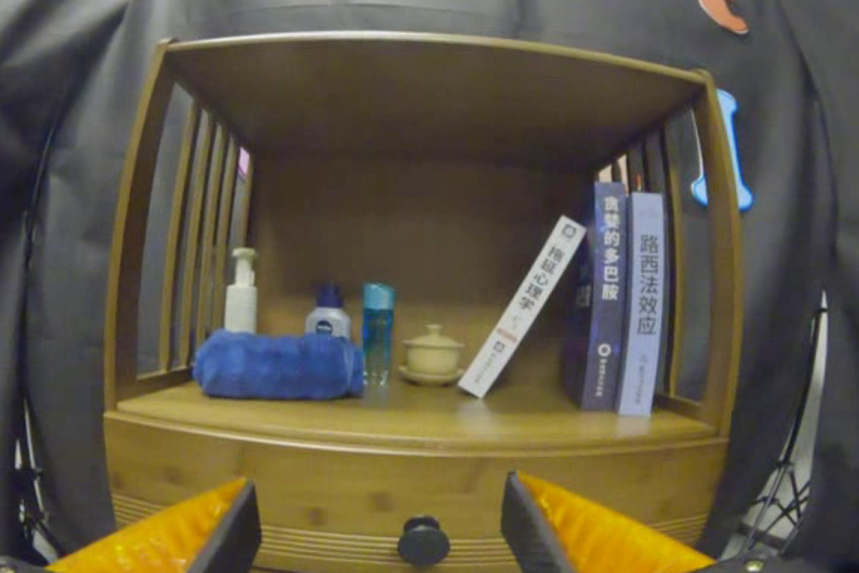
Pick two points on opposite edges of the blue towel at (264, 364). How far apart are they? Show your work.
Real size ≈ 17.0 cm
Opposite edges: (193, 362), (362, 369)
Size in pixels = √((362 − 193)² + (369 − 362)²) = 169 px
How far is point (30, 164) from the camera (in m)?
0.629
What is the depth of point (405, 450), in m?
0.346
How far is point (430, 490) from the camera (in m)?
0.340
